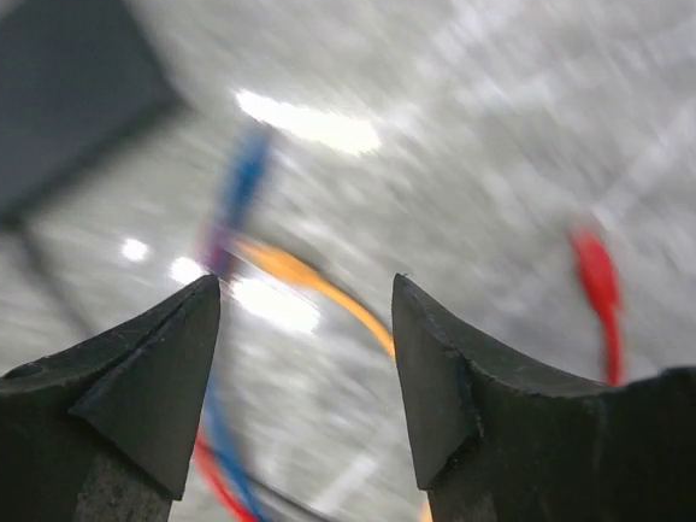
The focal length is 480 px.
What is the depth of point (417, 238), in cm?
23.6
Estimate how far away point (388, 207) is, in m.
0.24
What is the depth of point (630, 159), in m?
0.21
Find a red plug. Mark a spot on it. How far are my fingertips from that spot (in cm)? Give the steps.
Where the fingertips would meet: pixel (302, 289), depth ≈ 14.9 cm
Red plug: pixel (597, 277), depth ≈ 20.9 cm
Forward = object depth - fingertip depth = 20.9 - 14.9 = 6.0 cm
Right of the fingertips ≈ 12.9 cm
Down from the fingertips ≈ 0.3 cm
Total distance = √(forward² + right² + down²) = √(6.0² + 12.9² + 0.3²) = 14.2 cm
